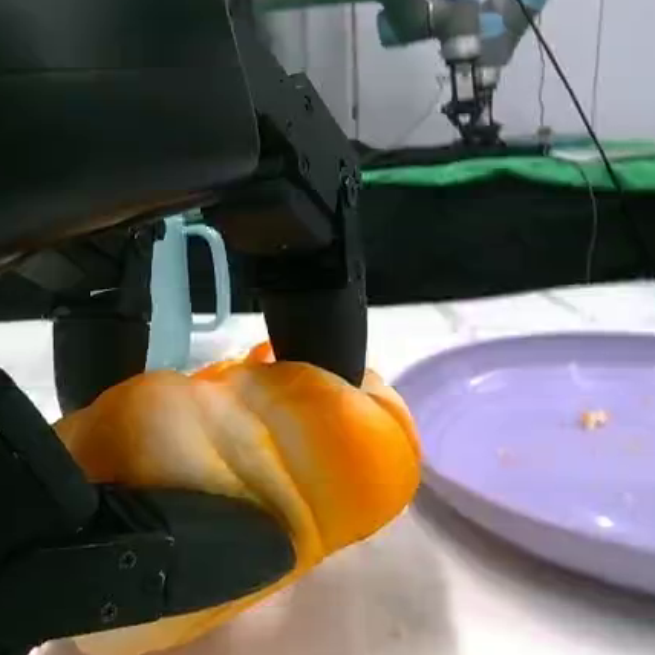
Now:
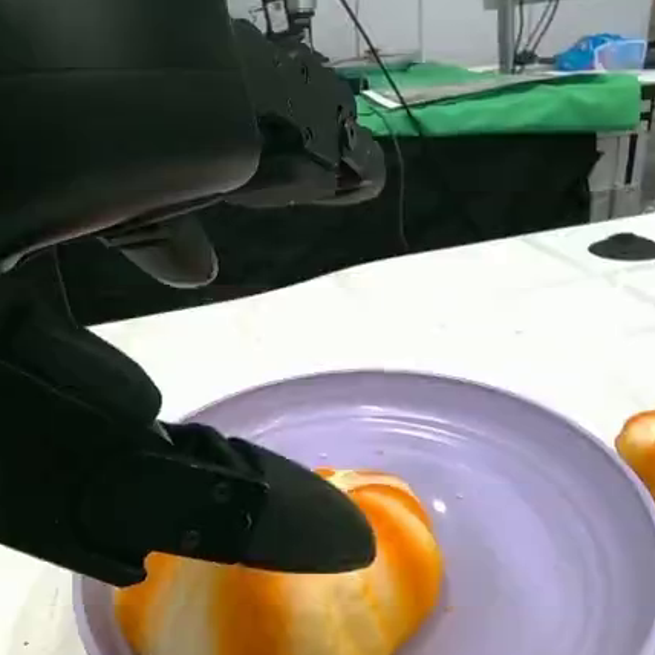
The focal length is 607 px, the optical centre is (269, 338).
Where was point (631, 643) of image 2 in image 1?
out of view
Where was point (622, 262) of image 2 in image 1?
out of view
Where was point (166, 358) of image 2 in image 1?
[388, 334]
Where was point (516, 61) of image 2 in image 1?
out of view
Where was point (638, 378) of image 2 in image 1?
out of view
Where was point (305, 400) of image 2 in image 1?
[559, 353]
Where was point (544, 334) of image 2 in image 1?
out of view
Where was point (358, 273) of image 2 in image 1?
[568, 292]
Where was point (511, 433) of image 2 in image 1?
out of view
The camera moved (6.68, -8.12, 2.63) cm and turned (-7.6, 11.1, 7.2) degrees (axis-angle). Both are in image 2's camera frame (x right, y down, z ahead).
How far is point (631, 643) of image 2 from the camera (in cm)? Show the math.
Same point in image 1: out of view, so can't triangulate
Depth ≈ 15.9 cm
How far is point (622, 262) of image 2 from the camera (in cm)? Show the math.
Same point in image 1: out of view, so can't triangulate
Depth ≈ 46.9 cm
